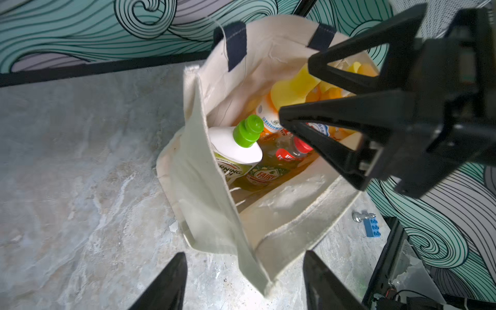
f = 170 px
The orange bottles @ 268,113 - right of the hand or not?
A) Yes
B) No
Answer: A
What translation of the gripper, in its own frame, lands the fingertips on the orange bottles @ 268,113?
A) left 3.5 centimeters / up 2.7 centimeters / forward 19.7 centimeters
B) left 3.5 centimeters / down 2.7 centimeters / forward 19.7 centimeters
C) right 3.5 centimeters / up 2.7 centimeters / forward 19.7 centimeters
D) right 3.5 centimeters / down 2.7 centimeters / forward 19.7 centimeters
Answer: C
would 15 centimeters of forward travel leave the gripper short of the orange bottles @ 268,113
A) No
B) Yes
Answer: B
